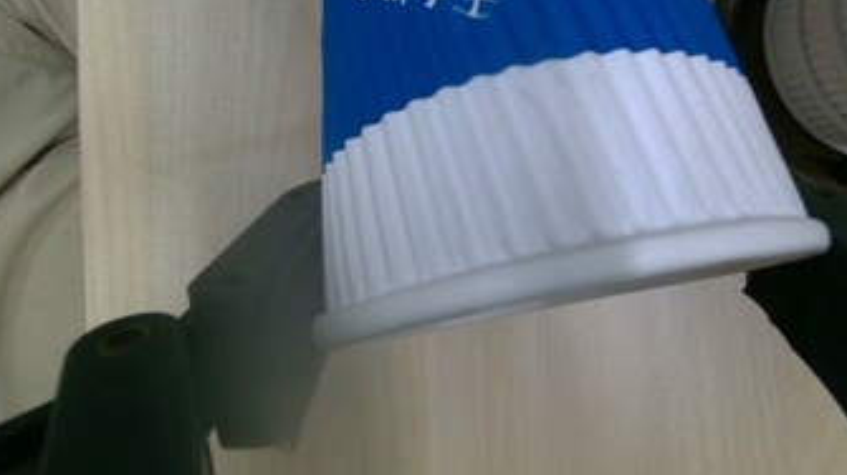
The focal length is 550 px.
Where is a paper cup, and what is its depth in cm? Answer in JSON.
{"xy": [557, 170], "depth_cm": 5.2}
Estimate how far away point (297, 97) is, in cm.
17.7
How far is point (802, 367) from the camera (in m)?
0.19
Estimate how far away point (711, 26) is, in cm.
6.5
